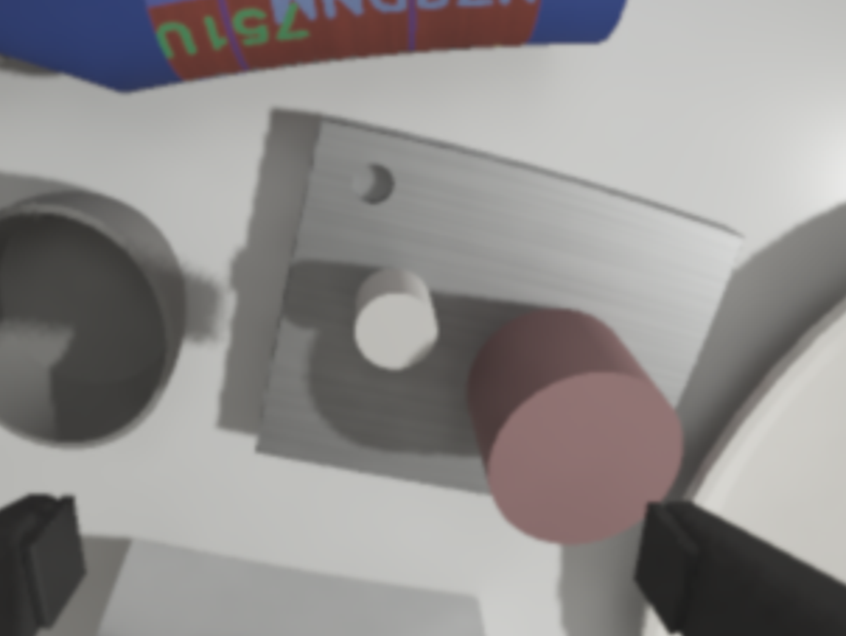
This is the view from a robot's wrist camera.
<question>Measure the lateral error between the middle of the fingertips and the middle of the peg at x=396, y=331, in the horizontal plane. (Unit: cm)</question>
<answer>1.7</answer>
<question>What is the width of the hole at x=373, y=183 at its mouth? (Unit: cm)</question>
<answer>0.9</answer>
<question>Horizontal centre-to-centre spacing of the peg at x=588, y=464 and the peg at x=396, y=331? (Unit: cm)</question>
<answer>4.4</answer>
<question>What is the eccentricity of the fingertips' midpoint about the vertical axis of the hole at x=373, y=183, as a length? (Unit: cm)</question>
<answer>4.2</answer>
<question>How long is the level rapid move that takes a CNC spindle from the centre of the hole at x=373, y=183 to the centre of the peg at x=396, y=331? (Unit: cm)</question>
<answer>2.8</answer>
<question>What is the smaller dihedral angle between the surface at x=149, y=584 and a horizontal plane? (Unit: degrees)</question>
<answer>90</answer>
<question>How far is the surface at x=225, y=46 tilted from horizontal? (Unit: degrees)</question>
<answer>55</answer>
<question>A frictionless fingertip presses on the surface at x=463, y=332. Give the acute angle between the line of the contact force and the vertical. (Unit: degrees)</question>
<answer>0</answer>
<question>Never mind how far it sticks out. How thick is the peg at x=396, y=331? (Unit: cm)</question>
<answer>1.7</answer>
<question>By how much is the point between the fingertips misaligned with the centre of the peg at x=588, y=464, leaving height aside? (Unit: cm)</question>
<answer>4.7</answer>
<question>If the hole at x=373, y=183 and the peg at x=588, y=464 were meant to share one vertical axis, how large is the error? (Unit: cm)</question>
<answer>6.5</answer>
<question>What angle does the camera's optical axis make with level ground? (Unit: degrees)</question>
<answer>68</answer>
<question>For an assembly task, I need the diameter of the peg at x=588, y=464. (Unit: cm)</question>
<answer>4.2</answer>
